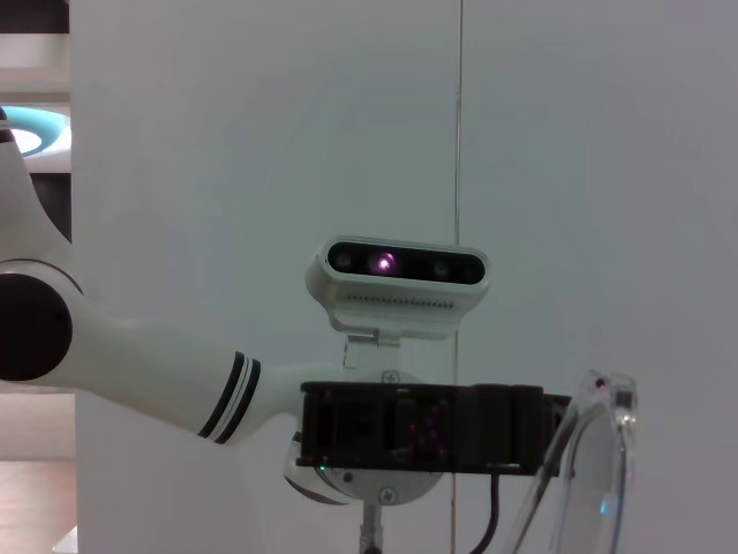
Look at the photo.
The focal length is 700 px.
Depth of pixel column 528, row 180 from the viewer? Measure in mm. Leave out the unit. Answer: 708
Report the point-to-point distance between pixel column 528, row 180 and pixel column 465, row 179. Measure in mm. Leave out the unit. Answer: 64
Which one is closer to the lens, pixel column 211, row 506 or pixel column 15, row 411, in this image? Answer: pixel column 211, row 506
Is the separation between pixel column 716, row 448 and the camera under 1700 millimetres? Answer yes or no. Answer: Yes
Camera-wise, pixel column 465, row 179 or pixel column 29, row 237, which is closer? Answer: pixel column 29, row 237
Say the depth of pixel column 28, row 60. Measure in mm. Leave out the unit. Answer: 2981
